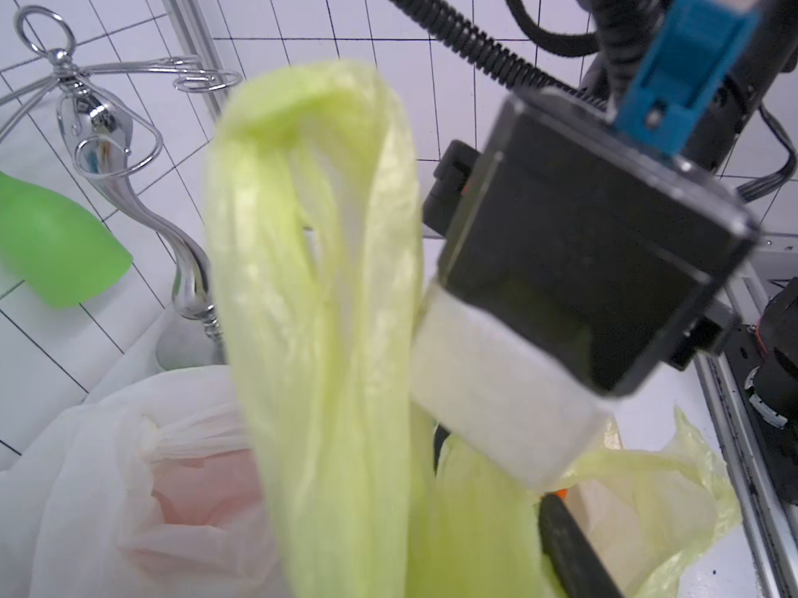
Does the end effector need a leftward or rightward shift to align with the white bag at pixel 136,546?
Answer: left
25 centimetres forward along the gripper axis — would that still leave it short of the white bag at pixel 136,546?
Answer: no
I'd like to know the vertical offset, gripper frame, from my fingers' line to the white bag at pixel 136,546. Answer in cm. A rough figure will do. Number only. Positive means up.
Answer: -18
